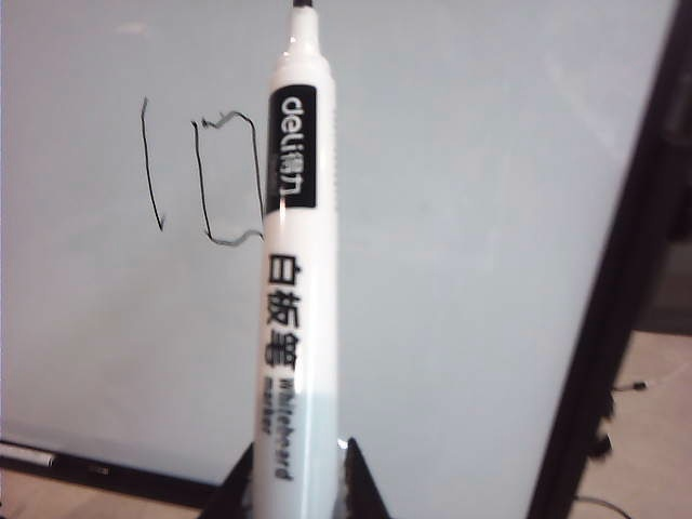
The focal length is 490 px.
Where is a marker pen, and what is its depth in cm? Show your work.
Position in the image: (297, 270)
Edges: (266, 258), (337, 261)
Span in pixels = √((337 - 266)² + (261 - 258)²) = 71 px
Real span ≈ 1.4 cm
Distance from the camera = focal length × real span / span in pixels = 490 × 1.4 / 71 = 9.7 cm
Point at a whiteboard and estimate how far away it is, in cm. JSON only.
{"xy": [466, 215], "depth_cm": 39.7}
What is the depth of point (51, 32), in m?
0.402
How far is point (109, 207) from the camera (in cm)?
47.0
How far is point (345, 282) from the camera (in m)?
0.452
